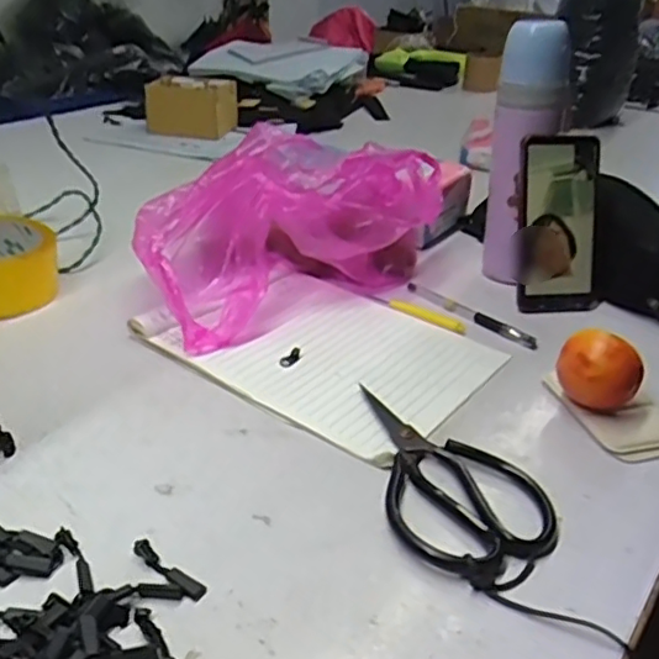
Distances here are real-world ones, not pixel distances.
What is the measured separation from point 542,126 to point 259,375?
35.3 centimetres

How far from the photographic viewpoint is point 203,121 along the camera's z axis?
1169 mm

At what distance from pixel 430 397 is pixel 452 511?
116mm

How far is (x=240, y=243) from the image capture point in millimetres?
599

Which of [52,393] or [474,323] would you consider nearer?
[52,393]

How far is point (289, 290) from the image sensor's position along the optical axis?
0.678 meters

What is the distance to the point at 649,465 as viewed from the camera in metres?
0.473

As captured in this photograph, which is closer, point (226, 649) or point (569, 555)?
point (226, 649)

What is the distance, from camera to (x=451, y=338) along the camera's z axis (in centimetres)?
61.4

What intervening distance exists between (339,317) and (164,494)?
0.859 feet

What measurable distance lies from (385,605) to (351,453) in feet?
0.407

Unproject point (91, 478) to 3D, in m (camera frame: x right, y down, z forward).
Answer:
(-0.155, 0.097, 0.449)

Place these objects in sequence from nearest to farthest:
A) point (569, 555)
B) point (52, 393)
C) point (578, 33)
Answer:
point (569, 555)
point (52, 393)
point (578, 33)

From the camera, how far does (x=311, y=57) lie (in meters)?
1.393

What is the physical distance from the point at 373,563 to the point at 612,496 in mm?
169

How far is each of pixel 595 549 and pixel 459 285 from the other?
358 mm

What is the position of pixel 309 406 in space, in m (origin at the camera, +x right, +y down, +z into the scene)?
(-0.015, 0.058, 0.520)

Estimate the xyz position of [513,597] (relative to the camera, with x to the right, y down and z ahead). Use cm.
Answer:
(10.0, 14.5, 37.2)

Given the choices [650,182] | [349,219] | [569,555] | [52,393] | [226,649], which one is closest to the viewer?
[226,649]

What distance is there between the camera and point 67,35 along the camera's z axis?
2411 mm

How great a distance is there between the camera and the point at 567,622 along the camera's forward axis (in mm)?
358

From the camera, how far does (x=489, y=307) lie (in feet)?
2.196

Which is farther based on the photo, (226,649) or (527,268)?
(527,268)
